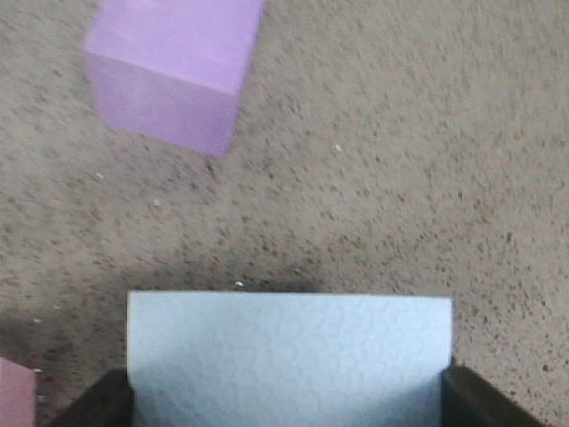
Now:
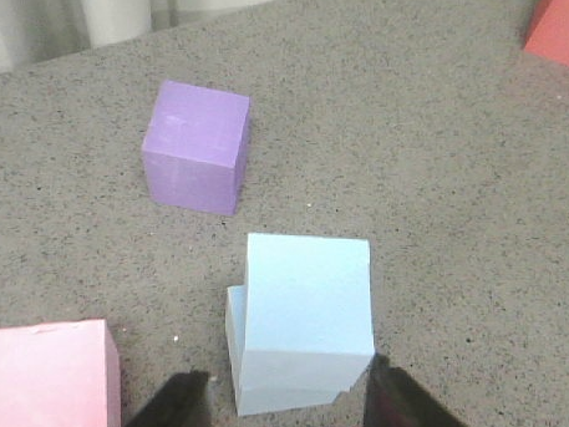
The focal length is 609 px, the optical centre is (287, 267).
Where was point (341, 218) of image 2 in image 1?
[383, 173]
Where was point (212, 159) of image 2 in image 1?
[199, 77]
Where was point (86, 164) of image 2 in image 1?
[1, 54]
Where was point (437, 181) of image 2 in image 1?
[524, 125]
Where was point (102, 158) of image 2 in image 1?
[27, 46]
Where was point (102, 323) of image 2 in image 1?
out of view
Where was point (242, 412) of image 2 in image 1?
out of view
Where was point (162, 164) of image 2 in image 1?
[115, 74]
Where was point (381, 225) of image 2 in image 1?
[440, 189]
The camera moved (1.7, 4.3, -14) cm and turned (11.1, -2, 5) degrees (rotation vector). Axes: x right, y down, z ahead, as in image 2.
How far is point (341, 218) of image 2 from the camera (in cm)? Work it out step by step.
Match in image 1: (383, 173)
Lens distortion: small
Corrected for the turn = (383, 173) rotated by (-11.1, 2, -5) degrees = (400, 283)
Disparity in y = 283 - 218 = 65 px
Pixels from centre = 283 - 267 = 16 px
Depth = (focal length * move down - pixels from centre * move ahead) / disparity = (609 * 4.3 - 16 * (-14)) / 65 = (2618.7 - (-224)) / 65 = 2842.7 / 65 = 43.7 cm
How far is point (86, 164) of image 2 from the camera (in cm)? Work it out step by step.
Match in image 1: (1, 54)
Lens distortion: small
Corrected for the turn = (1, 54) rotated by (-11.1, 2, -5) degrees = (27, 204)
Disparity in x = 27 - 86 = -59 px
Pixels from centre = 27 - 287 = -260 px
Depth = (focal length * move right - pixels from centre * move ahead) / disparity = (609 * 1.7 - (-260) * (-14)) / (-59) = (1035.3 - 3640) / (-59) = -2604.7 / (-59) = 44.1 cm
